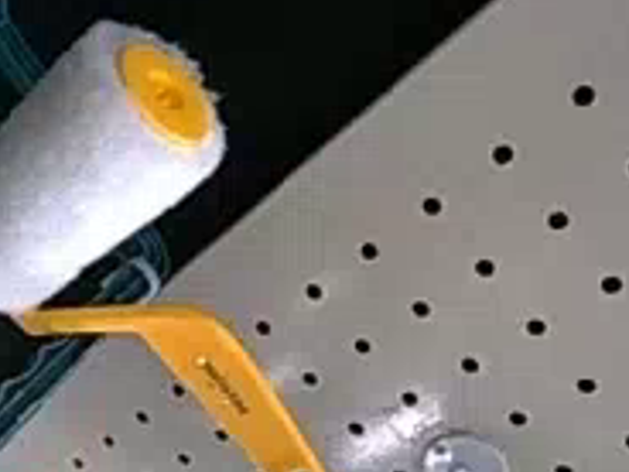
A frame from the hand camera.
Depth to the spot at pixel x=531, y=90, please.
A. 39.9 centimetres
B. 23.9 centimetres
B.
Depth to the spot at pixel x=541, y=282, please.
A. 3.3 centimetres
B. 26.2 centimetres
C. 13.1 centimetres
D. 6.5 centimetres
B.
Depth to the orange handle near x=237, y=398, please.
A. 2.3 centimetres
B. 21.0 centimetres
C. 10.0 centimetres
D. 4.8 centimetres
B.
